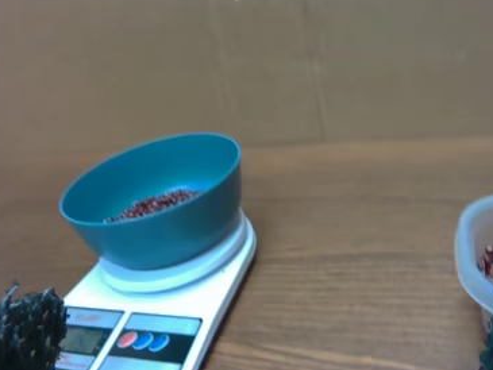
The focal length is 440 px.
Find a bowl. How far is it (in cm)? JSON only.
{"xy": [177, 232], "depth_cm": 35.3}
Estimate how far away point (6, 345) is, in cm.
7.5
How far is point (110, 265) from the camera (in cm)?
38.8
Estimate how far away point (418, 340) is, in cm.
31.0
